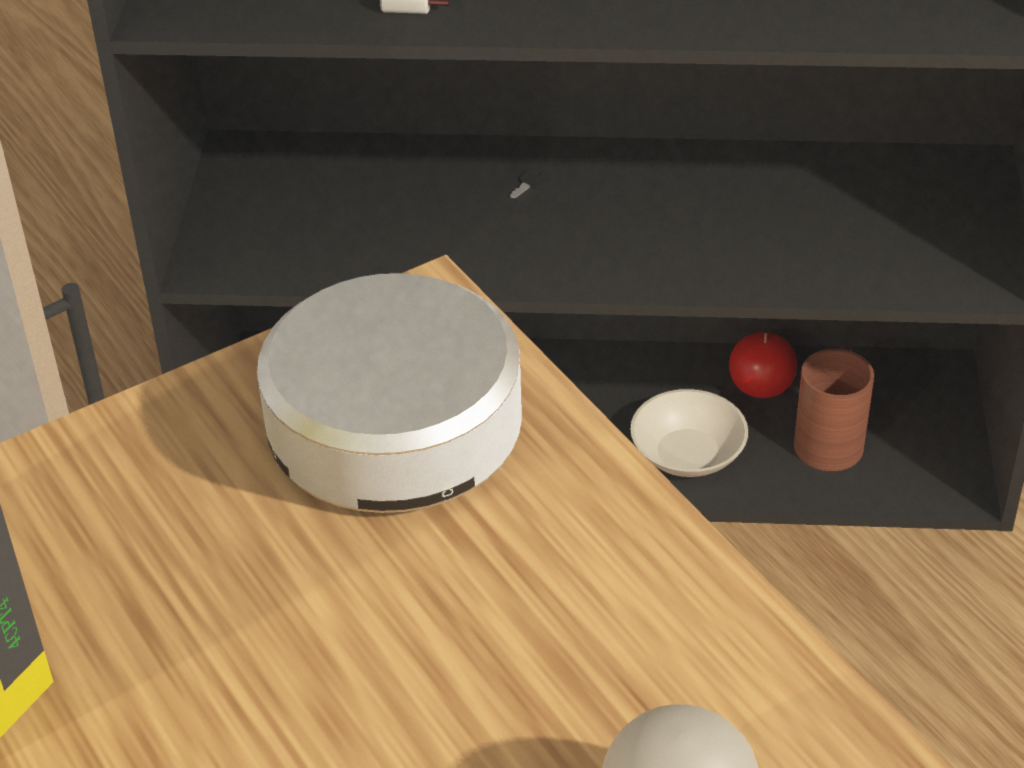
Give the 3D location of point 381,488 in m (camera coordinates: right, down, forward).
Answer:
(-0.041, 0.033, 0.610)

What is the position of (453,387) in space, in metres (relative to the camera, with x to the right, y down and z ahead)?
(-0.018, 0.001, 0.614)

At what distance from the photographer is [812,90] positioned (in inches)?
68.70

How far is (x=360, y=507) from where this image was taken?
0.62m

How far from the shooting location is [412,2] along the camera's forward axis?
4.861 feet

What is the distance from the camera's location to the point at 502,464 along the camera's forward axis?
0.63m

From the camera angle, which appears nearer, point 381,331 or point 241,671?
point 241,671

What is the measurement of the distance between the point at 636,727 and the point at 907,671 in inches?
47.42

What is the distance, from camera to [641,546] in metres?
0.61

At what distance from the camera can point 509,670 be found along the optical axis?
0.58 meters

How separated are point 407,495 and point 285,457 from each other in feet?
0.14

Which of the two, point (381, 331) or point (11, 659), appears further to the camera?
point (381, 331)

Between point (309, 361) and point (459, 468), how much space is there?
0.06 meters

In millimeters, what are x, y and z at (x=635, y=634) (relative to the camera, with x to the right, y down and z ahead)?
(37, 75, 585)

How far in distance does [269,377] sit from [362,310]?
4.2 centimetres

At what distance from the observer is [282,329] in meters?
0.64

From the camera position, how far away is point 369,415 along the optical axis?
0.61 m

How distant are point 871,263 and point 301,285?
0.48 metres

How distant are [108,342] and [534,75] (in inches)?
21.74

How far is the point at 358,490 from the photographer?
2.009 ft
